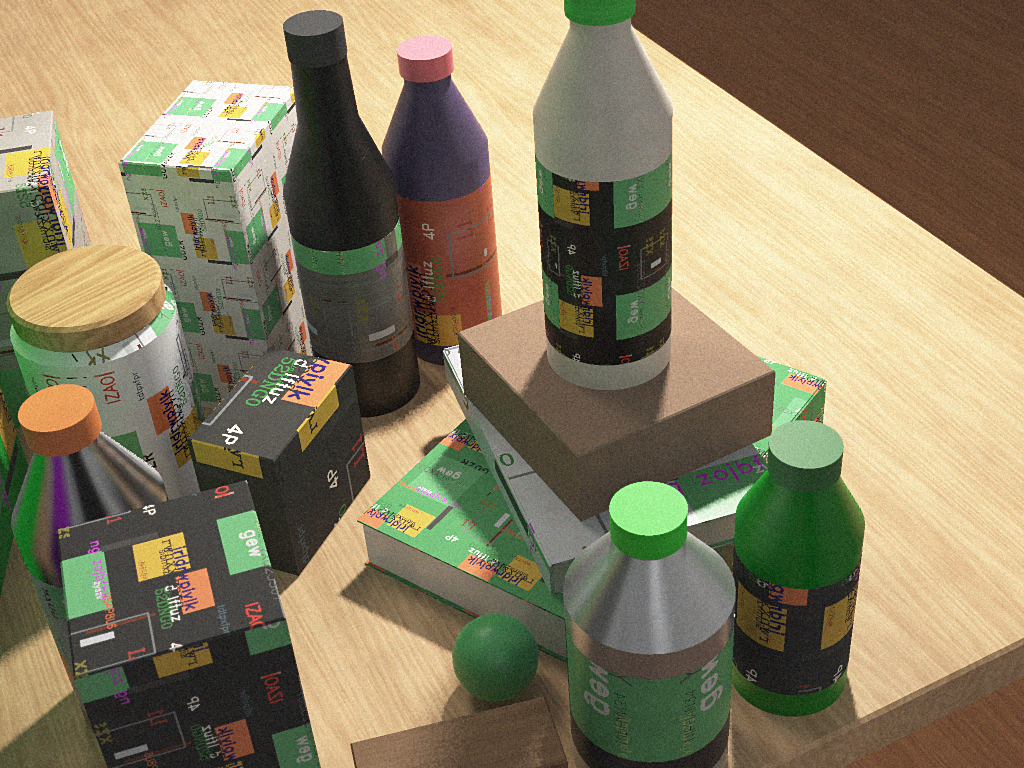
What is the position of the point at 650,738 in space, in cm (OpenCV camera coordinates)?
(5.6, 14.4, 58.7)

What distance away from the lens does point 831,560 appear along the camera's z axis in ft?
1.946

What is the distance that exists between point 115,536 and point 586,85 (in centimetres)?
27.1

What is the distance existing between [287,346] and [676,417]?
26.4 centimetres

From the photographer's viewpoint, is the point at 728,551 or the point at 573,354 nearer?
the point at 573,354

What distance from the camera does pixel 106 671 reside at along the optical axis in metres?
0.442

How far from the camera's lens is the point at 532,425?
2.281ft

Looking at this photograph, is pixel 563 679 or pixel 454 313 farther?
pixel 454 313

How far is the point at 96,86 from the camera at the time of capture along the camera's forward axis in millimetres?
1201

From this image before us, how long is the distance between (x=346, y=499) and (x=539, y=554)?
0.457 feet

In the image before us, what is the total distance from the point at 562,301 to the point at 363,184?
14.4 centimetres

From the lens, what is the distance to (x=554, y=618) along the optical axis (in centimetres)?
67.4

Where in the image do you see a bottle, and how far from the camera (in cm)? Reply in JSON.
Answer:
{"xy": [442, 200], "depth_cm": 80.1}

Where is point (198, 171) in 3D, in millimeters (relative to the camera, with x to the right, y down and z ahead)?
(-162, -110, 746)

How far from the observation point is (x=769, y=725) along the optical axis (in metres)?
0.650

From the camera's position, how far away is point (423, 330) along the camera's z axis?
0.862 meters

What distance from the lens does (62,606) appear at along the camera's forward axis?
0.607m

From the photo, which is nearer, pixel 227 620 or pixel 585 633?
pixel 227 620
